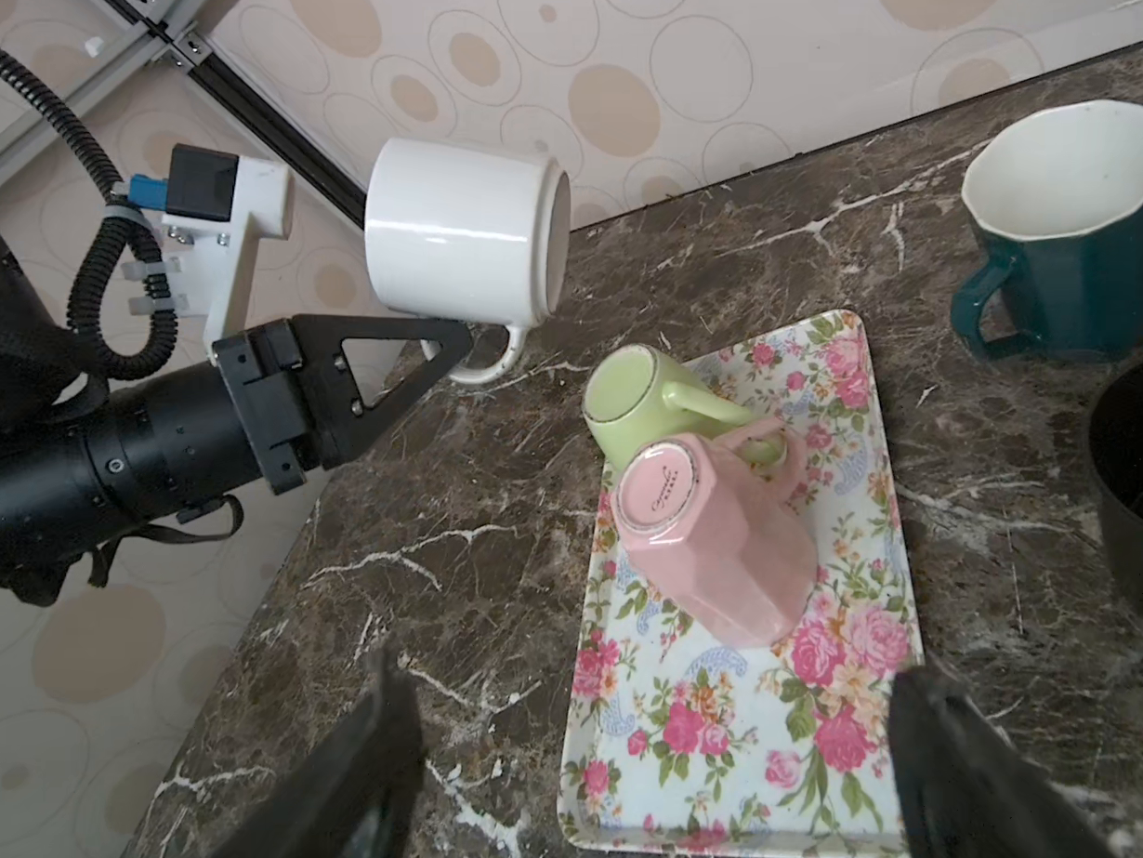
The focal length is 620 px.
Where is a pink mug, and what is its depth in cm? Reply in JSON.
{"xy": [718, 544], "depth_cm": 29.7}
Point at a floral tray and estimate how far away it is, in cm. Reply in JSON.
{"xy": [725, 753], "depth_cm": 33.2}
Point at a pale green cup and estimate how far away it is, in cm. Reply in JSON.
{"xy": [650, 401], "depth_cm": 36.6}
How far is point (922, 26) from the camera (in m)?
0.524
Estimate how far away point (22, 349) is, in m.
0.229
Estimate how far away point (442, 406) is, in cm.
71.5
